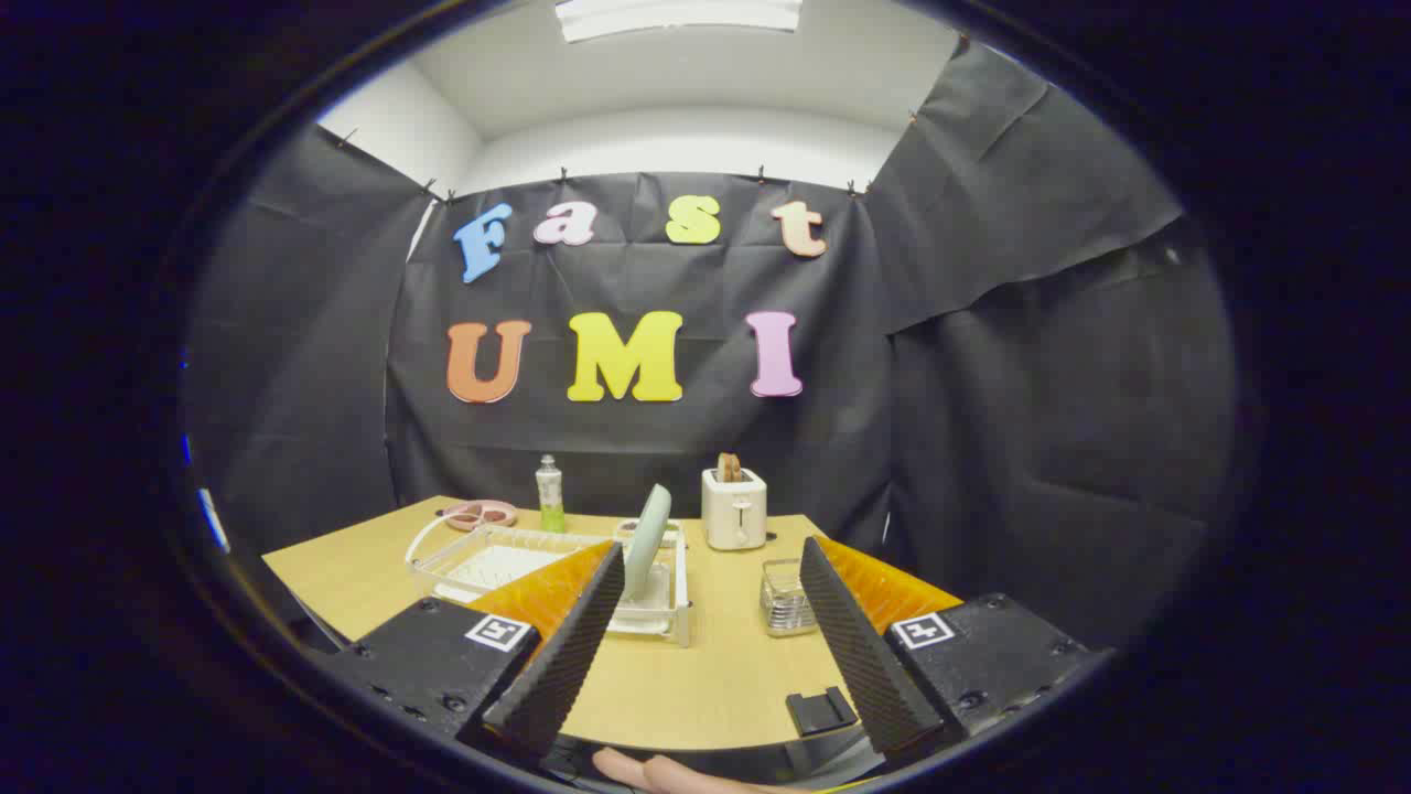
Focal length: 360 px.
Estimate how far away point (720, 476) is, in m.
0.778
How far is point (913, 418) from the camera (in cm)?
95.8
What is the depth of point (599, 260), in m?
1.067
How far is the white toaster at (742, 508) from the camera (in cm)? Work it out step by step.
Actual span ≈ 12.9 cm
Endpoints: (702, 510), (765, 508)
Apparent span = √((765 − 702)² + (510 − 508)²) = 63 px
Depth = focal length × actual span / apparent span = 360 × 12.9 / 63 = 73.7 cm
